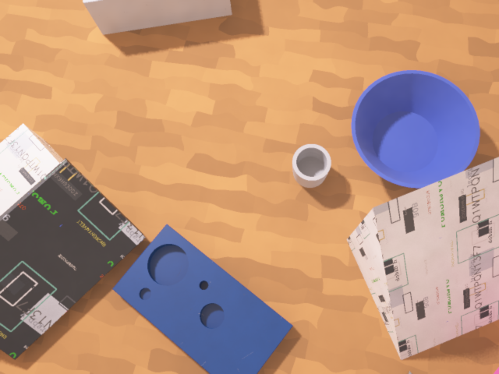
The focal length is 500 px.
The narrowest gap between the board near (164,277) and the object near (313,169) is 10.7 cm.
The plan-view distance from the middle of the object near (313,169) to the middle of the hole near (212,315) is 16.3 cm.
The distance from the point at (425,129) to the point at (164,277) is 28.4 cm.
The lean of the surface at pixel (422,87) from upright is 30 deg.
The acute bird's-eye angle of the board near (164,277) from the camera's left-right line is 38 deg.
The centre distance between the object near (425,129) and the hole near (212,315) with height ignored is 24.3 cm.
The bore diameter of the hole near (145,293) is 1.1 cm.
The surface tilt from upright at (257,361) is 90 deg.
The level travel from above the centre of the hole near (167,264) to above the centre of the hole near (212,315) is 6.1 cm.
